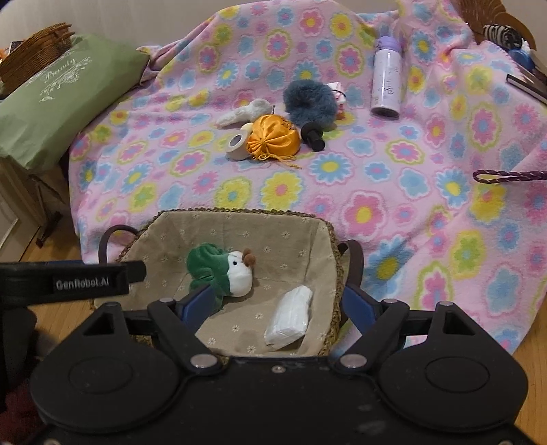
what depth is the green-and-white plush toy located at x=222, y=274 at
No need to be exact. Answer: about 29 cm
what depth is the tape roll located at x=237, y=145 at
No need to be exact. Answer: about 38 cm
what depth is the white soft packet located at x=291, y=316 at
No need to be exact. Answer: about 24 cm
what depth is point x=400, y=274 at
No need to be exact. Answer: about 24 cm
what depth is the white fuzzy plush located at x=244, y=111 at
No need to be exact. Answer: about 46 cm
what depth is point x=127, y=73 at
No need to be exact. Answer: about 50 cm
